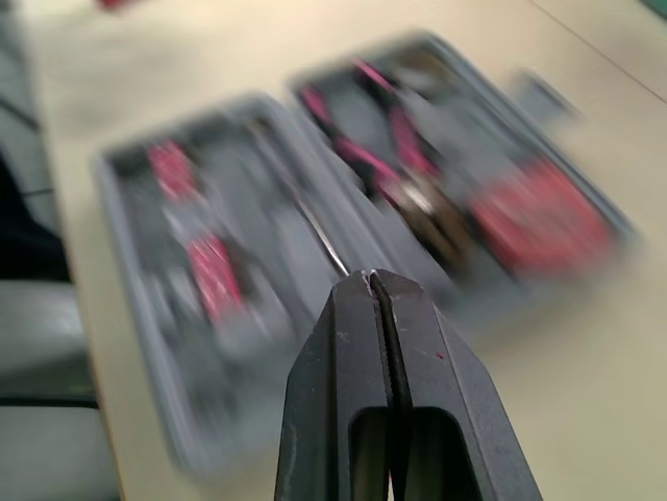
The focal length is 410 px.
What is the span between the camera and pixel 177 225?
0.225 meters

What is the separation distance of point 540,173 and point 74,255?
0.268 meters

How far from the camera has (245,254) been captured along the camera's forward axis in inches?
8.71

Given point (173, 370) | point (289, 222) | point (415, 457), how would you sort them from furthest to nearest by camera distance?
point (289, 222) → point (173, 370) → point (415, 457)

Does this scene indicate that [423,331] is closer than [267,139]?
Yes

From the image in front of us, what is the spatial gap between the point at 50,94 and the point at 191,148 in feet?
0.453

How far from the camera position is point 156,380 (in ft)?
0.608

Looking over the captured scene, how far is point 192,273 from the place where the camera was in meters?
0.213

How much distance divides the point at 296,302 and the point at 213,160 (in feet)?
0.382

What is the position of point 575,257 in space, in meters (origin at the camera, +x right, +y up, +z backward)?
(0.117, -0.003, -0.198)

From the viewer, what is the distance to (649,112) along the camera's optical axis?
0.261 metres

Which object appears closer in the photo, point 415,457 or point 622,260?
point 415,457

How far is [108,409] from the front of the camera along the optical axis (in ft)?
0.632

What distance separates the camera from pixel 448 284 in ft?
0.668

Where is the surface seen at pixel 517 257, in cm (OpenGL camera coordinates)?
(9.0, -0.3, -20.2)

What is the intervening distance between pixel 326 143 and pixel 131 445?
0.188m

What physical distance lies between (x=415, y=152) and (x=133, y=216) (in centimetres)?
16.8

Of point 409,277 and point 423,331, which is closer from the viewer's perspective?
point 423,331

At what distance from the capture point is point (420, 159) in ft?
0.766

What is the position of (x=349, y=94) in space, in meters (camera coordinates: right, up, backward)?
(0.010, 0.106, -0.275)

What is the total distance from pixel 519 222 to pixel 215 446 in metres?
0.178

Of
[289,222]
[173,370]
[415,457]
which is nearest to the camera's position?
[415,457]

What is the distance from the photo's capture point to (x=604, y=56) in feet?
0.949
